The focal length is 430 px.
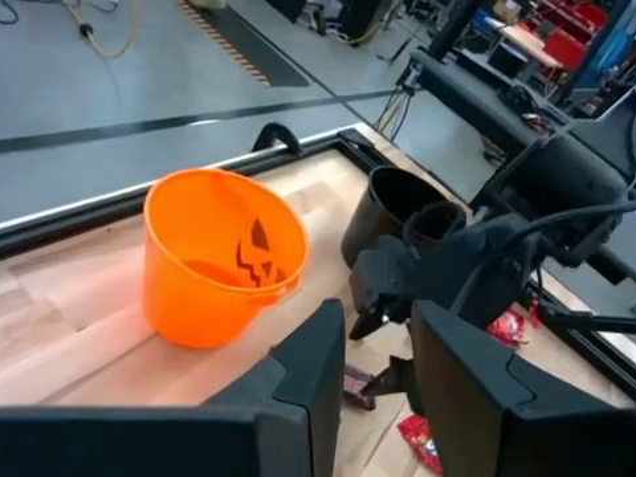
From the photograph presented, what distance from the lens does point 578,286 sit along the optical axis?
2.846 meters

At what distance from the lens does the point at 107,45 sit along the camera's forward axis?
2445mm

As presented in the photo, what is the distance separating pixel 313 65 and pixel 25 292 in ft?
11.656

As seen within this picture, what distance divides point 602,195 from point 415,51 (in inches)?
35.85

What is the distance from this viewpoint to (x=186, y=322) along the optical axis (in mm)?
376

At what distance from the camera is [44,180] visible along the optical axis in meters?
1.608

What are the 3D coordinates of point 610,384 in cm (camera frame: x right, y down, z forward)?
(47.6, 23.8, 66.6)

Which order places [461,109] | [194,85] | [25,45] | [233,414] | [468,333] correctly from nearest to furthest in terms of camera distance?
1. [233,414]
2. [468,333]
3. [461,109]
4. [25,45]
5. [194,85]

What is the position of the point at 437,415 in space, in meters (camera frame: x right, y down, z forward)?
(0.024, 0.036, 0.085)

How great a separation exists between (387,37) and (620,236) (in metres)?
4.798

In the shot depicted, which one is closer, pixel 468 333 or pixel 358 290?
pixel 468 333

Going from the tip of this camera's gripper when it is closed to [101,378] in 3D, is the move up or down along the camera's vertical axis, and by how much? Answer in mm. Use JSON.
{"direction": "down", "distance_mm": 94}

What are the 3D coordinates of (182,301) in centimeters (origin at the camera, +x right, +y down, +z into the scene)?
(-11.0, 5.1, 35.4)

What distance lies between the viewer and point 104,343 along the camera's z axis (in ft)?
1.237

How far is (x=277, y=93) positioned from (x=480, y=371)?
306.9 centimetres

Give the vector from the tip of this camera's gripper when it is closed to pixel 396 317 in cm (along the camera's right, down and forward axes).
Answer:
(4.5, 4.0, 21.9)

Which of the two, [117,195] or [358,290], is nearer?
[358,290]

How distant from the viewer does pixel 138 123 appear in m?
2.079

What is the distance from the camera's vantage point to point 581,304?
80.6 cm

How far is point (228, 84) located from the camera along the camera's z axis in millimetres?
2744

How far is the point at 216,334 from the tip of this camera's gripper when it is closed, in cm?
31.1

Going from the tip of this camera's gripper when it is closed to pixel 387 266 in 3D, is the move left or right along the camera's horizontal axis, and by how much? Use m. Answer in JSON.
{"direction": "right", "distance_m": 0.040}

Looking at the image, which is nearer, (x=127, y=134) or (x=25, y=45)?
(x=127, y=134)

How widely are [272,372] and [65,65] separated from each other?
2.568 metres

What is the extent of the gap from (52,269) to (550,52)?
4.819m

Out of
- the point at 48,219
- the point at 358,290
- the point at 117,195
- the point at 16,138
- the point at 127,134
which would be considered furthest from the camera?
the point at 127,134

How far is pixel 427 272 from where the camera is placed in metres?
0.281
